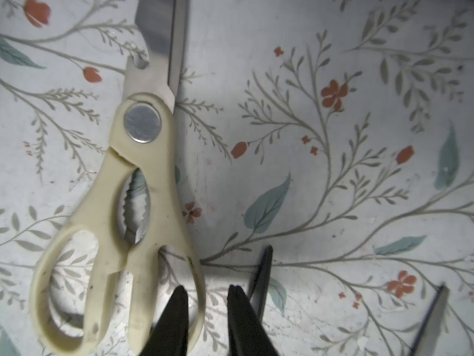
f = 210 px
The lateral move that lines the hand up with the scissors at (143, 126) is 31 millimeters to the left.
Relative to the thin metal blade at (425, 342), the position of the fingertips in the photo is higher.
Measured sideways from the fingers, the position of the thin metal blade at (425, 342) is 127 millimeters to the right.
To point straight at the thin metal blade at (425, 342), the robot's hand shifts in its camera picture down.
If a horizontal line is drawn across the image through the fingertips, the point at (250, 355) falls below it.
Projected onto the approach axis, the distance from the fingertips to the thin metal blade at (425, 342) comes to 7 millimeters.
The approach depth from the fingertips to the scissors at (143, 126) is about 29 millimeters.
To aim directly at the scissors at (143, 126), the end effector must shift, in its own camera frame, up.
